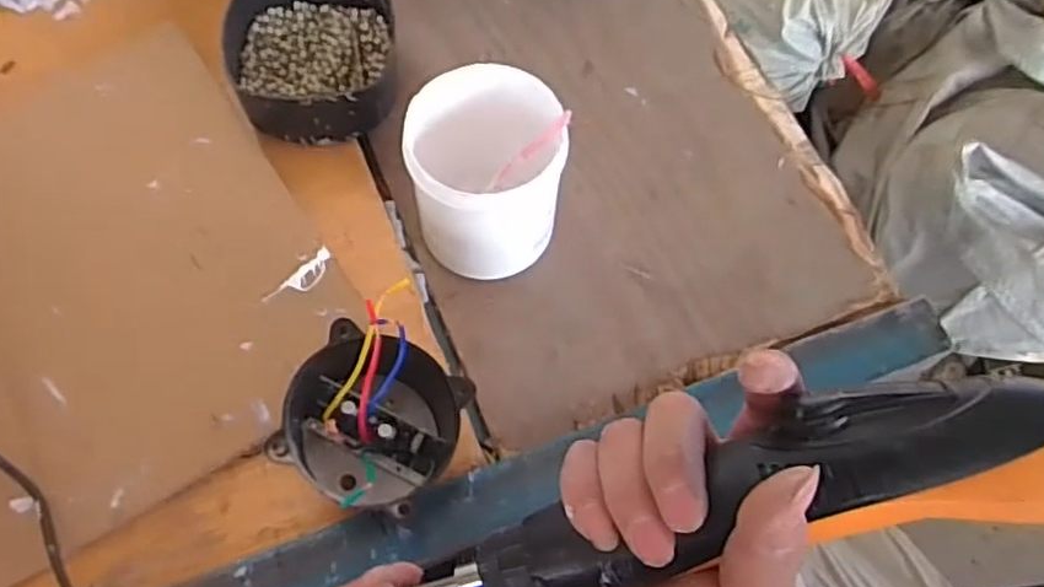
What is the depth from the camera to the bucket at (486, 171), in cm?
48.6
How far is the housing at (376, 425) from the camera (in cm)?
43.3
